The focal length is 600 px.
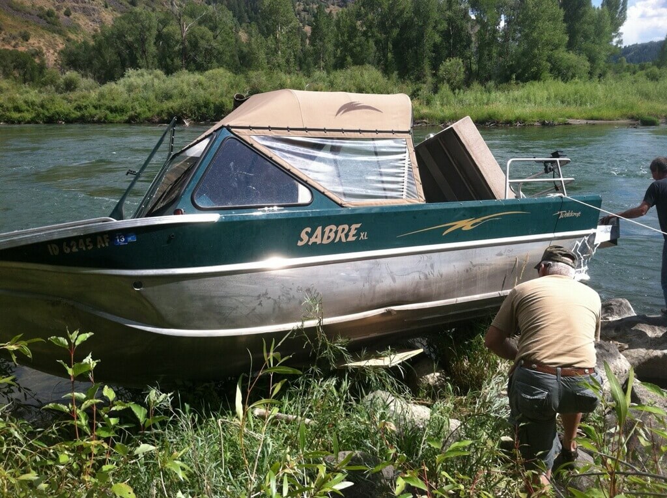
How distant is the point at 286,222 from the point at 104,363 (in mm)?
1742

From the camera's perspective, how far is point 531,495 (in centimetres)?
298

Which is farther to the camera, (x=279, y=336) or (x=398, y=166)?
(x=398, y=166)

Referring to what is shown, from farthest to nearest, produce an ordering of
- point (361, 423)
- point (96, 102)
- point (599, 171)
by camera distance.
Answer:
point (96, 102) > point (599, 171) > point (361, 423)

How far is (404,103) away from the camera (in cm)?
589

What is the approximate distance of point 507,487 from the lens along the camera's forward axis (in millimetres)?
3113

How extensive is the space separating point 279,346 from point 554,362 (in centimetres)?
220

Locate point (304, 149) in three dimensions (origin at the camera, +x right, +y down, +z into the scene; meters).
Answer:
(-0.25, -0.86, 5.16)

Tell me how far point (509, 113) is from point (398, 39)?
3810 centimetres

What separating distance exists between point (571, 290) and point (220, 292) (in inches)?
95.2

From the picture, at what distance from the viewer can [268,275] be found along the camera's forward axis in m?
4.52

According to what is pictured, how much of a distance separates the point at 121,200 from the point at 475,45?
69.2 m

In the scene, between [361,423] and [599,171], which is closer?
[361,423]

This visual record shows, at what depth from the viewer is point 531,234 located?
5.88 metres

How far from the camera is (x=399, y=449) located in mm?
3637

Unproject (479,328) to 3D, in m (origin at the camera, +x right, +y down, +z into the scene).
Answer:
(1.45, 0.79, 5.95)

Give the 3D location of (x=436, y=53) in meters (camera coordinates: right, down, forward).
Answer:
(12.17, -23.26, 70.81)

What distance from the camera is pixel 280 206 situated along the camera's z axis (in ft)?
15.7

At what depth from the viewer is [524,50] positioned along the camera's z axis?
206ft

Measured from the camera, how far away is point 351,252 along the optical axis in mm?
4836

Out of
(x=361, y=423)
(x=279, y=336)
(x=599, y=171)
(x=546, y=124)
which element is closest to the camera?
(x=361, y=423)

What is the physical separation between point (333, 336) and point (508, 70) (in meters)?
65.7

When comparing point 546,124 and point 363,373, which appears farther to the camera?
point 546,124
